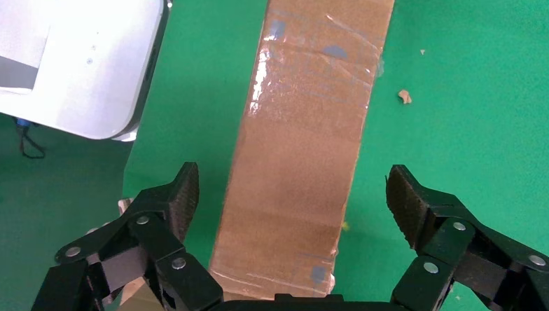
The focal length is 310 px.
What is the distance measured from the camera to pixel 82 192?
109.6 cm

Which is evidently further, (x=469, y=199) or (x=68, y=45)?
(x=68, y=45)

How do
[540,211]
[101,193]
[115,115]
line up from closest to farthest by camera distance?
[540,211]
[115,115]
[101,193]

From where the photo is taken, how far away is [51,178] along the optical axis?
1105 millimetres

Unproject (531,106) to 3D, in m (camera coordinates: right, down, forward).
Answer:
(0.298, -0.056, 0.349)

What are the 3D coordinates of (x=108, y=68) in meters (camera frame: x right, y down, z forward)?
(-0.439, -0.229, 0.804)

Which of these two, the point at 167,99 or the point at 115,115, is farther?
the point at 115,115

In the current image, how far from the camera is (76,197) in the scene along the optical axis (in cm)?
109.8

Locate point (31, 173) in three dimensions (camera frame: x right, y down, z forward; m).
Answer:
(-0.892, 0.065, 1.111)

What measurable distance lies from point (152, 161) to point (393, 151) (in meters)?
0.303

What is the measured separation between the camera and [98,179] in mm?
1091

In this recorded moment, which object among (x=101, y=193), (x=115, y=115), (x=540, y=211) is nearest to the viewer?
(x=540, y=211)

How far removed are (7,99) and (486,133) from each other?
108.1cm

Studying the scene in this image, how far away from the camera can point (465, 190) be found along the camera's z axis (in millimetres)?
355

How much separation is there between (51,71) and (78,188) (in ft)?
1.512

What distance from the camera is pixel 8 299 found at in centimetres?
111.6

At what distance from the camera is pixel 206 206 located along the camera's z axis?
38.8 cm

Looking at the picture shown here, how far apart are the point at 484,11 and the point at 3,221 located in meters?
1.521

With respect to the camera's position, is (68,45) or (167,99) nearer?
(167,99)

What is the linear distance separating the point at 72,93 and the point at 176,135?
0.596 meters

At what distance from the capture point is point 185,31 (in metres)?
0.391

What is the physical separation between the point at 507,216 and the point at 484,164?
2.54 inches

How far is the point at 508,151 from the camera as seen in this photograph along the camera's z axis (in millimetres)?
351
